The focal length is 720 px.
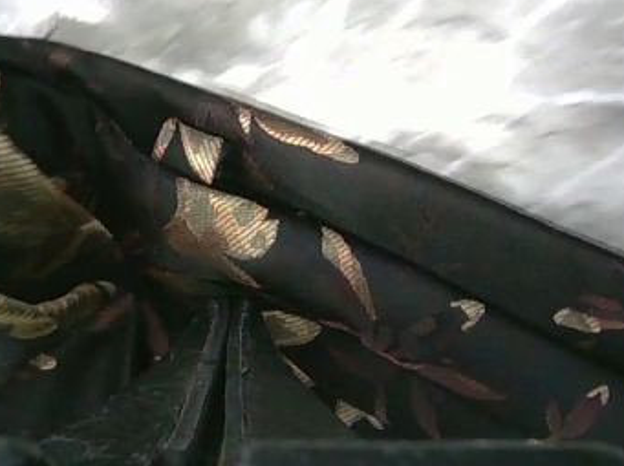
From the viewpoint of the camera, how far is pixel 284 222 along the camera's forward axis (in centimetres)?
13.1

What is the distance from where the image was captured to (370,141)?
131mm

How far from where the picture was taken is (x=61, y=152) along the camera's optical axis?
5.13 inches

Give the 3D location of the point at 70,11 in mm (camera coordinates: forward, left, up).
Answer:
(141, 49, 45)

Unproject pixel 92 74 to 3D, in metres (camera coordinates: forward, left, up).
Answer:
(0.136, 0.043, 0.031)

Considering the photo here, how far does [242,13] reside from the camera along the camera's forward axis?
13.0 cm

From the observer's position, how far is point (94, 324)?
13.0 centimetres

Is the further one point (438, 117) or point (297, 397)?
point (438, 117)

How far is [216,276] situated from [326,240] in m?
0.022

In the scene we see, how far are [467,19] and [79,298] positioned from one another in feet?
0.268

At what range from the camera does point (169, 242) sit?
134 mm

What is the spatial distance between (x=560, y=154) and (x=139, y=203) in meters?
0.075

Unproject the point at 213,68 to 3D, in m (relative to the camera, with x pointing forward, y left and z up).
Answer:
(0.136, 0.019, 0.031)

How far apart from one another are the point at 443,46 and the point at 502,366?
5.5 cm

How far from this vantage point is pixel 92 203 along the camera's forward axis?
5.31 inches

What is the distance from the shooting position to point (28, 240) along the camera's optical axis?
0.391ft

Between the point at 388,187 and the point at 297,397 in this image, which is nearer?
the point at 297,397

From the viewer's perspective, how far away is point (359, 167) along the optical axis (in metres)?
0.129

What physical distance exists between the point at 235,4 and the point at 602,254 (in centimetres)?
7.7

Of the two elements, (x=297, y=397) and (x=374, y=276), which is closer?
(x=297, y=397)

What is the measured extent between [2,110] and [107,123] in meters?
0.021
